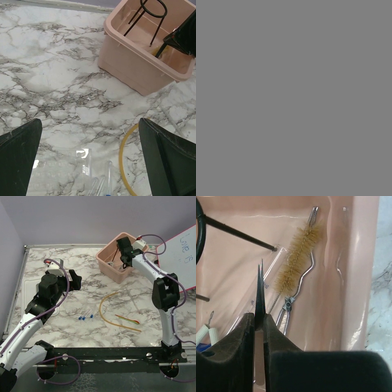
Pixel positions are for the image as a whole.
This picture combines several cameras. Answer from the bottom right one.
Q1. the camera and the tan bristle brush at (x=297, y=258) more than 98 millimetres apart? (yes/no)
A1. yes

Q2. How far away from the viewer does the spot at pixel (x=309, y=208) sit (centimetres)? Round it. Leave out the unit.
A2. 23

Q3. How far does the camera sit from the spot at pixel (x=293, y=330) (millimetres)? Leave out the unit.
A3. 242

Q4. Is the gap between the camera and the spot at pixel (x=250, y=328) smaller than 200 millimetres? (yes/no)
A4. yes

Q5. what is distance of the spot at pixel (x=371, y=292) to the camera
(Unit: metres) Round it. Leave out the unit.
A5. 0.23

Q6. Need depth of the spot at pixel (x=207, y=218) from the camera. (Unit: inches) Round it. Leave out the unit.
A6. 5

